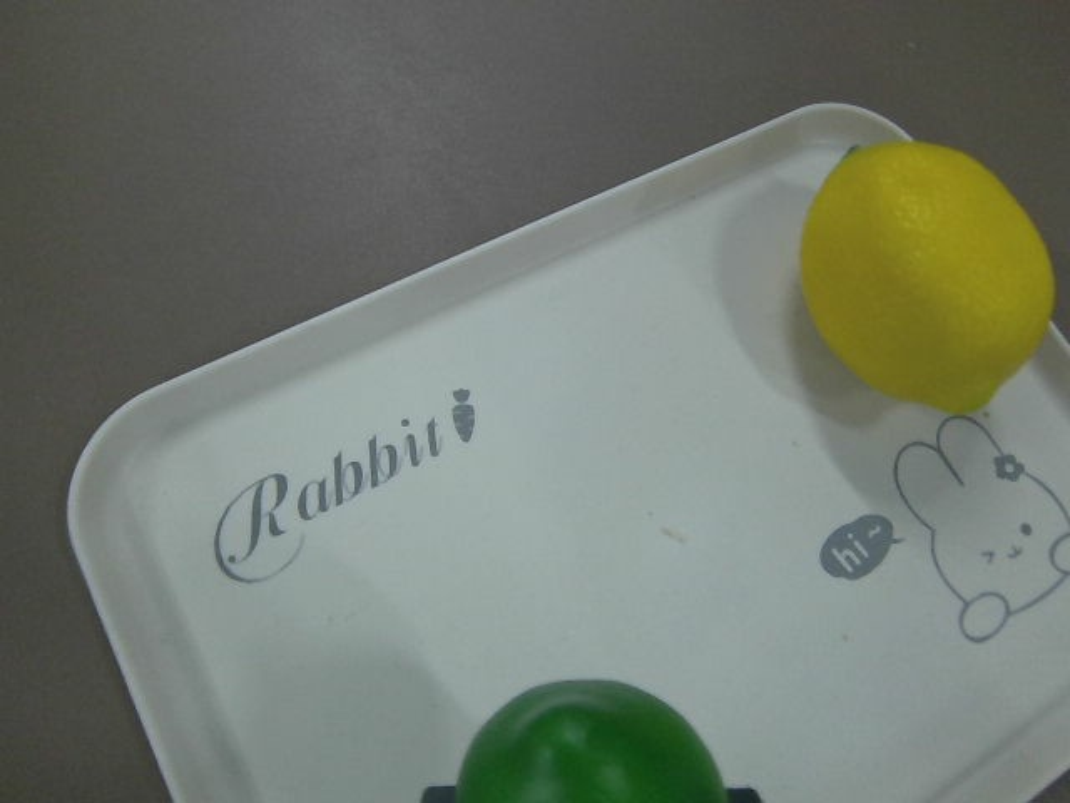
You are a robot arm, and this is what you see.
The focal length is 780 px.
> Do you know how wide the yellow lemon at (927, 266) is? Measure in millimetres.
78 millimetres.
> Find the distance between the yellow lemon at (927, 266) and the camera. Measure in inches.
8.3 inches.
